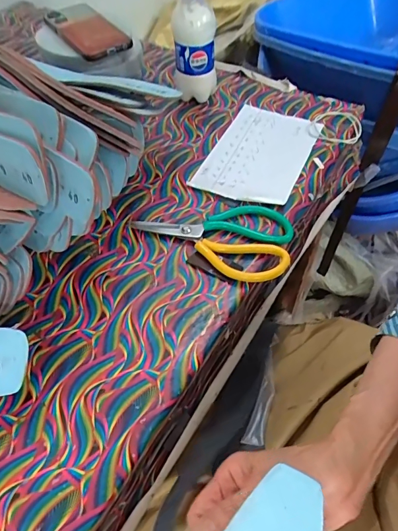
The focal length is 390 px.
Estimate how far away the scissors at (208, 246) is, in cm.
46.2
